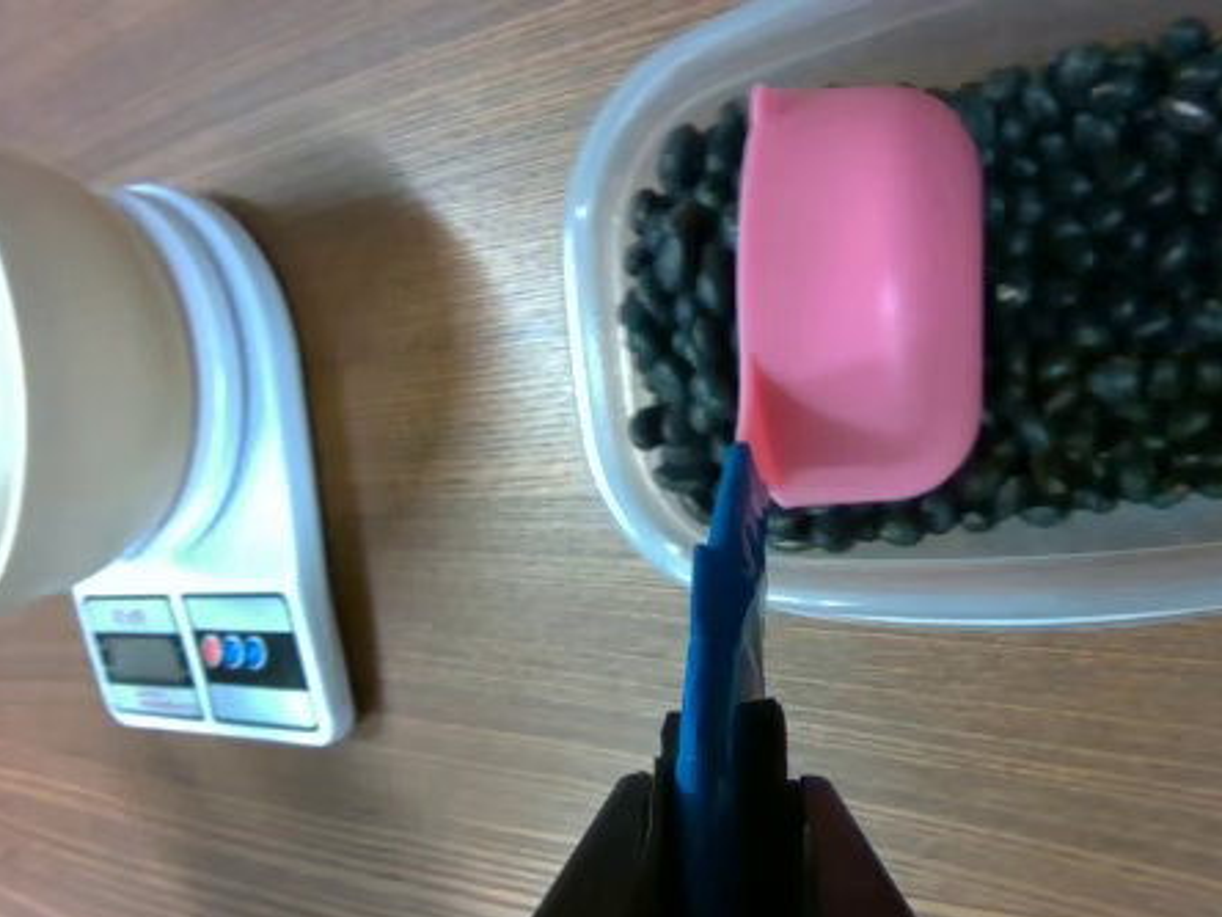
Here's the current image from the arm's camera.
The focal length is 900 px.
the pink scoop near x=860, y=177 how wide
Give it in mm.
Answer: 39 millimetres.
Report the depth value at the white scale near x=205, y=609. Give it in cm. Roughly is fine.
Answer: 35 centimetres.
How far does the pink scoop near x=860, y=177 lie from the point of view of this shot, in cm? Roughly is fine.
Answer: 14 centimetres.
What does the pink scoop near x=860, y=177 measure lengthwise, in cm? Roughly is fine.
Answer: 7 centimetres.
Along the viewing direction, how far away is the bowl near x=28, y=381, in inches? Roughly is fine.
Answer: 10 inches.
